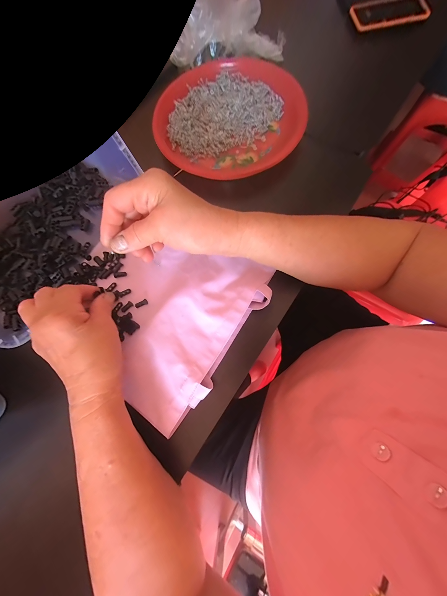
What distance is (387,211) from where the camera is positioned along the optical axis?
1.931ft

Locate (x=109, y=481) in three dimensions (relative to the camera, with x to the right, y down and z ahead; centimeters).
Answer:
(-10.1, 16.2, 19.4)

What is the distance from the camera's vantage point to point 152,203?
7.52 inches

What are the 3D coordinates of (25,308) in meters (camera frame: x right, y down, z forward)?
(-0.210, 0.011, 0.234)

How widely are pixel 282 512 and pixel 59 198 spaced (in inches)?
19.59

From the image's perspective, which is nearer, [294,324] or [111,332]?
[111,332]

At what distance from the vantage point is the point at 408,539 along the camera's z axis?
0.453 feet

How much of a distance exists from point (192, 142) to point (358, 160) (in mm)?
262

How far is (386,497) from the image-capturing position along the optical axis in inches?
6.23

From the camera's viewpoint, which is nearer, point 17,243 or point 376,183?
point 17,243

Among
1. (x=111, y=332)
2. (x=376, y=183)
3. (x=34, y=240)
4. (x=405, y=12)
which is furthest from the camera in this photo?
(x=376, y=183)

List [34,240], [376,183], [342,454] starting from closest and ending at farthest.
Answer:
1. [342,454]
2. [34,240]
3. [376,183]

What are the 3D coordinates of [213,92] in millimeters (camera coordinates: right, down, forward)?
(-17, -360, 385)

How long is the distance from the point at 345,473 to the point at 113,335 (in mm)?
251

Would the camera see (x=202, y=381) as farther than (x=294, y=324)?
No

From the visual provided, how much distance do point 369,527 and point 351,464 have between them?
3.9 cm

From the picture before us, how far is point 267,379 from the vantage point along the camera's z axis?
840mm

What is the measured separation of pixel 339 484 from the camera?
0.600 feet

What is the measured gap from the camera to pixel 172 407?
25.1cm

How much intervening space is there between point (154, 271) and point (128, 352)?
0.373ft

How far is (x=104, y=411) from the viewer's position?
8.07 inches

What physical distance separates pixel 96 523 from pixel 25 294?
28.1 cm

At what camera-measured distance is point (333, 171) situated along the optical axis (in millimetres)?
355
